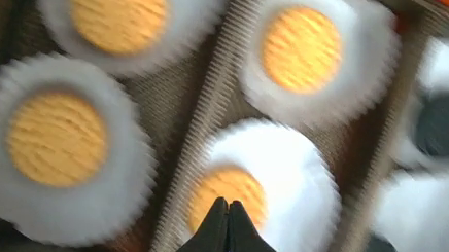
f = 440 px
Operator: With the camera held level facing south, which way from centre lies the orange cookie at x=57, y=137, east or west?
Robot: east
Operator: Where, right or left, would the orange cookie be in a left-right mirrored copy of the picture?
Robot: right
